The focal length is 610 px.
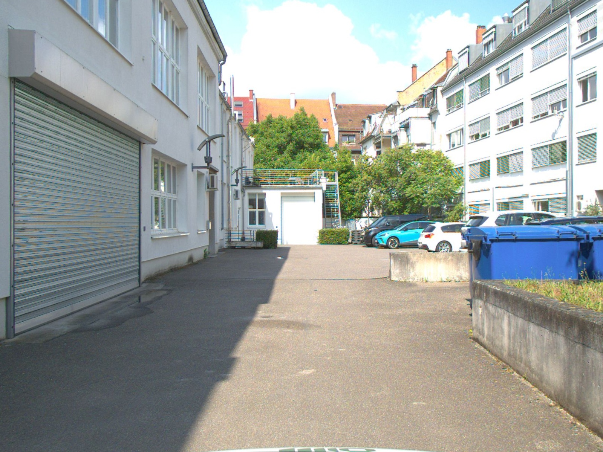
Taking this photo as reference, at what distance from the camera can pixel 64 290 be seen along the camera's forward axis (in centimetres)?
971

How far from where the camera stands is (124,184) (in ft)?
42.4

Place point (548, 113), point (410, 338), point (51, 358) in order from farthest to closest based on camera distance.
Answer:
point (548, 113)
point (410, 338)
point (51, 358)

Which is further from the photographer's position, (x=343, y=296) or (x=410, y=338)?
(x=343, y=296)

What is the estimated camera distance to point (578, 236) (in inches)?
317

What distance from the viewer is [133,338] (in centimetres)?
793

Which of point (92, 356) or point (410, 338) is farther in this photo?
point (410, 338)

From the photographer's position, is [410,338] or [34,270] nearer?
[410,338]

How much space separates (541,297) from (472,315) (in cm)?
161

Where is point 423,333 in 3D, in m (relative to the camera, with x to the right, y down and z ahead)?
(1.60, 1.33, 7.97)

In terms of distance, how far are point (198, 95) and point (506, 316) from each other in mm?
17615

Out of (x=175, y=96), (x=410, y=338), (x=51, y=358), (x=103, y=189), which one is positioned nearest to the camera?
(x=51, y=358)

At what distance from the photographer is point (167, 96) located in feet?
61.0

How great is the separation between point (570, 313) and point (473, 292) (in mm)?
2693

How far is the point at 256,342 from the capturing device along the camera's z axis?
25.1ft

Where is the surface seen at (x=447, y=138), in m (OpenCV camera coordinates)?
(13.26, -7.53, 55.21)

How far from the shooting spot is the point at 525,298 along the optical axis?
579cm

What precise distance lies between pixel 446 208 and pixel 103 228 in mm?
46266

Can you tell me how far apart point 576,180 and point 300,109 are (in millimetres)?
47784

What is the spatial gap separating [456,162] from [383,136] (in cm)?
1941

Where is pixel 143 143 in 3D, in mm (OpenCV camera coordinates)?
(-3676, -1836, 14122)

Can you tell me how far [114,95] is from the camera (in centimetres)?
1100

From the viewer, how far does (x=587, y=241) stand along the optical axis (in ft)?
26.5
